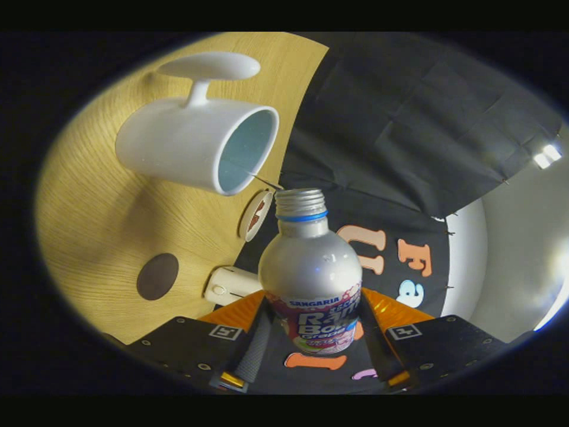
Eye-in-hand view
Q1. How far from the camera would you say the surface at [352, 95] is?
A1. Approximately 22.4 inches

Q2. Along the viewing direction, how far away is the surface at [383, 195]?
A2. Approximately 37.9 inches

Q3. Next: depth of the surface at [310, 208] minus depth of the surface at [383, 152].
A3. Approximately -25.6 inches

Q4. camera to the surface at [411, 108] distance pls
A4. Approximately 20.3 inches

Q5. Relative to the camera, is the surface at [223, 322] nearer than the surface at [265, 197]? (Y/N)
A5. Y

